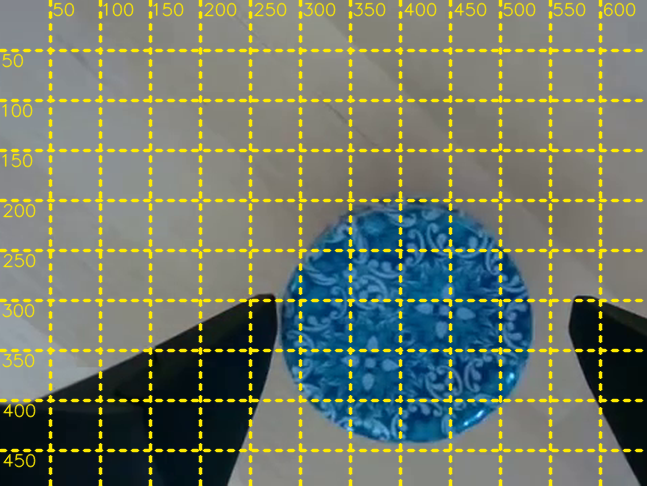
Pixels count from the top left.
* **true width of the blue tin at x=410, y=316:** 5.8cm.
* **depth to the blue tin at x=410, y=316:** 10.3cm.
